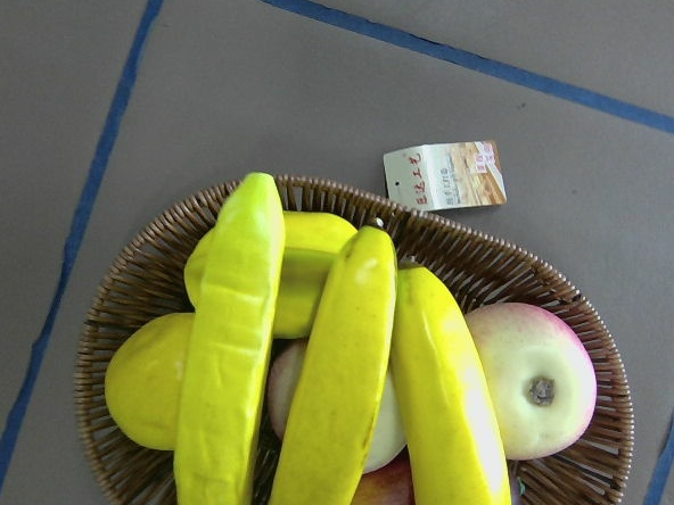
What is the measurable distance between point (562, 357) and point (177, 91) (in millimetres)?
272

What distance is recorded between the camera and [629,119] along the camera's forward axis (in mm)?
340

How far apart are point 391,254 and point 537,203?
0.145 m

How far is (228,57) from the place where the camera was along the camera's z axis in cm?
33.5

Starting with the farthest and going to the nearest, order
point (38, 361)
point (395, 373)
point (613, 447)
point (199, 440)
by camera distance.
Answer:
point (38, 361) → point (613, 447) → point (395, 373) → point (199, 440)

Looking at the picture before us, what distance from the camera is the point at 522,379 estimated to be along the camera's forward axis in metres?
0.255

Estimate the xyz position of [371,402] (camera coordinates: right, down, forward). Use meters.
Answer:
(0.015, 0.064, 0.226)

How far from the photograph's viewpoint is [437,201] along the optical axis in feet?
1.061

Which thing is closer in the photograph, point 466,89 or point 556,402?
point 556,402

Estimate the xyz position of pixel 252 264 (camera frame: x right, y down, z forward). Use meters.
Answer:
(-0.037, 0.005, 0.227)

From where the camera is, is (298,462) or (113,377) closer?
(298,462)

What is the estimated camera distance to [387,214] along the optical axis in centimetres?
29.4

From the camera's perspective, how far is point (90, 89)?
1.092 feet

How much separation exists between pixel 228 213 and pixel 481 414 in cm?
14.2

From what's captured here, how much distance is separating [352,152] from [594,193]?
15.7cm

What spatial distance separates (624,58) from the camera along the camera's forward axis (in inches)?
13.38

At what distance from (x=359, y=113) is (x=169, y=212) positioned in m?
0.134

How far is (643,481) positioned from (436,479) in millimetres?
197

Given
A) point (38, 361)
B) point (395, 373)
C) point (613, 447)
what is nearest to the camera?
point (395, 373)

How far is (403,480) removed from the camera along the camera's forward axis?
0.883ft

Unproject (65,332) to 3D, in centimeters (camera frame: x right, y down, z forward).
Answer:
(-17.3, 5.1, 33.2)

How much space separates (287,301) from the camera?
259mm

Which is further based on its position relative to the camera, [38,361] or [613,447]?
[38,361]
